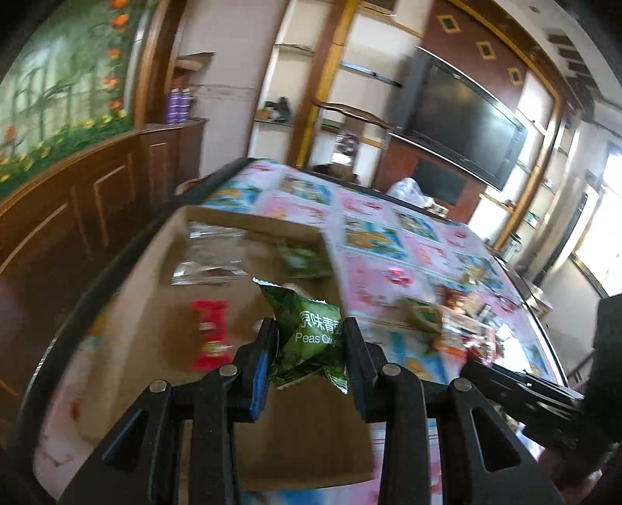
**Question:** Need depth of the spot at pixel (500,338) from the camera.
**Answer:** About 27.1 cm

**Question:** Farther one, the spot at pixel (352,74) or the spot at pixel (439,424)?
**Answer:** The spot at pixel (352,74)

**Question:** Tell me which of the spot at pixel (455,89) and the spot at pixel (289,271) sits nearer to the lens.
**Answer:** The spot at pixel (289,271)

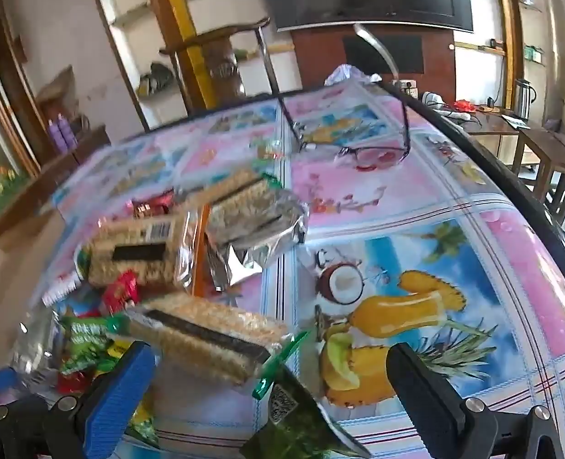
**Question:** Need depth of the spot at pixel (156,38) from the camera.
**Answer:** About 120.4 cm

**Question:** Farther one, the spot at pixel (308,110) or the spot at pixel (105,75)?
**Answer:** The spot at pixel (105,75)

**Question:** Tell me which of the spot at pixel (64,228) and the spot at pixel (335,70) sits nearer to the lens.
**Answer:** The spot at pixel (64,228)

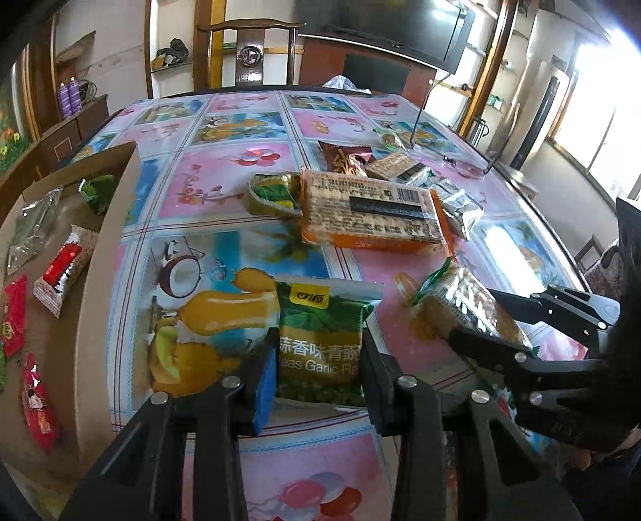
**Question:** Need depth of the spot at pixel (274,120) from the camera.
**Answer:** About 32.5 cm

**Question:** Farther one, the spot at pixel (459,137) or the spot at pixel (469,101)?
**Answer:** The spot at pixel (469,101)

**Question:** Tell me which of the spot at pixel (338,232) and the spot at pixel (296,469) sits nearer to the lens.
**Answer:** The spot at pixel (296,469)

